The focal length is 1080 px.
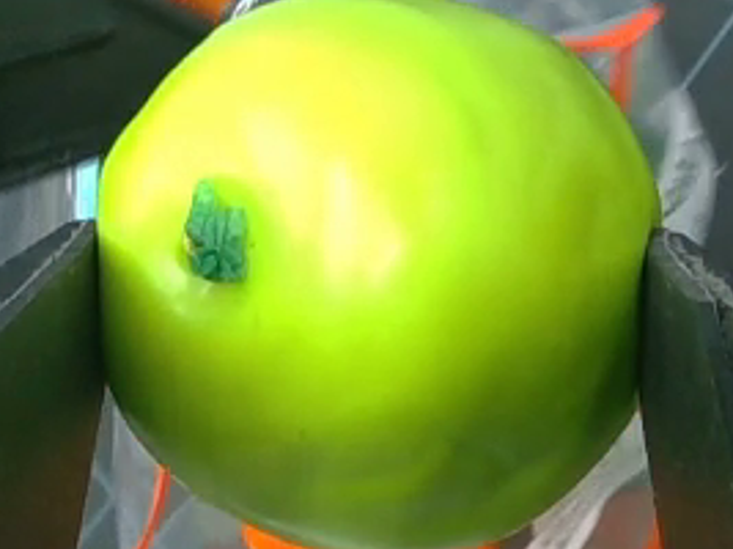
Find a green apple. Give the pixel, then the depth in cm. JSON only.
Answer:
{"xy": [377, 259], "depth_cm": 11.8}

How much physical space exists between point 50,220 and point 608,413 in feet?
1.476

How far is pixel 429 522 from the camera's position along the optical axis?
0.130m

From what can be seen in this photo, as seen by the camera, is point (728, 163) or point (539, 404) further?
point (728, 163)

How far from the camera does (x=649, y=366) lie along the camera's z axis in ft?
0.473

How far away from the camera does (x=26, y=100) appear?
0.205 metres

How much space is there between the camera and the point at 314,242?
120mm

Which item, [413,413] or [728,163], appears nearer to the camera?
[413,413]

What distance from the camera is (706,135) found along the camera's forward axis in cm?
41.5

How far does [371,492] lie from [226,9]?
118mm

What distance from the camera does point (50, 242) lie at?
0.136 metres

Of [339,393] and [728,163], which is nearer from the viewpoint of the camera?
[339,393]

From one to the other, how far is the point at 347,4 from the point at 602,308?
0.164 ft

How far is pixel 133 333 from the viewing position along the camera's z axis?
0.133 m

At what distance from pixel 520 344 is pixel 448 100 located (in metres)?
0.029

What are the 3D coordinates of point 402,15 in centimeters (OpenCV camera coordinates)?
(0.5, -3.3, 13.4)

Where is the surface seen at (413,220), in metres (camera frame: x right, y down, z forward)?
(0.005, -0.006, 0.119)

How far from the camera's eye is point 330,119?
12.2cm
